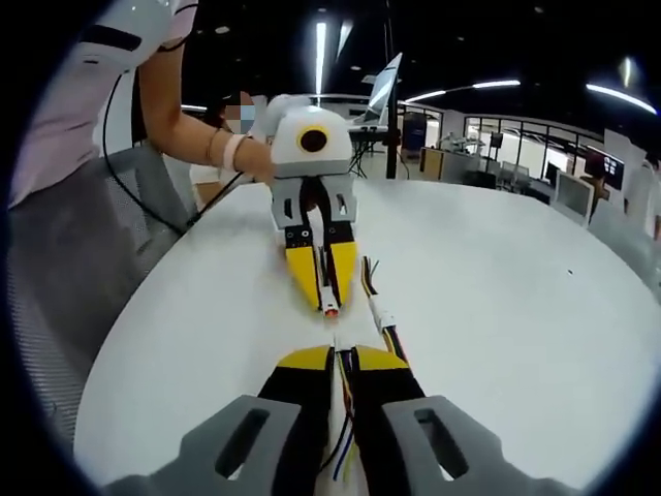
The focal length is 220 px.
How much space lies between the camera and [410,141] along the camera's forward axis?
5091 mm

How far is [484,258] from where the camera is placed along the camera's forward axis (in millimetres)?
235

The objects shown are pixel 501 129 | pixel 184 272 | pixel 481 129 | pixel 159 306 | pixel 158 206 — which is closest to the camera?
pixel 159 306

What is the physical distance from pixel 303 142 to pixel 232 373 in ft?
0.61

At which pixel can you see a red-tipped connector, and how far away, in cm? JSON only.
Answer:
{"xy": [331, 307], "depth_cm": 15.2}

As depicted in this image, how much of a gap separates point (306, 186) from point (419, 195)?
0.34 m

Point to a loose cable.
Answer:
[378,308]

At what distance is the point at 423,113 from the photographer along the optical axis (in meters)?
5.03

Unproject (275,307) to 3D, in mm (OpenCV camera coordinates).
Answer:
(-51, 44, 167)

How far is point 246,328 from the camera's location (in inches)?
5.73

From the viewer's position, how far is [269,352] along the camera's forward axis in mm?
129

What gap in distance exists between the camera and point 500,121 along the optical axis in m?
3.94

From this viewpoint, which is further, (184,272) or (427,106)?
(427,106)

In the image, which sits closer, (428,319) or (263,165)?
(428,319)

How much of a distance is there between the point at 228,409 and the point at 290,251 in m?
0.13

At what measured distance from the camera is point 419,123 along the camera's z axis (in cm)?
486.4

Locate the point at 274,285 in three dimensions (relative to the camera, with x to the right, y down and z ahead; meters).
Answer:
(-0.058, 0.030, 0.190)

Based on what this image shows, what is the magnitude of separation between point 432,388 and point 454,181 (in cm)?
526.1

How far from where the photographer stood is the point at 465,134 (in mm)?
5054
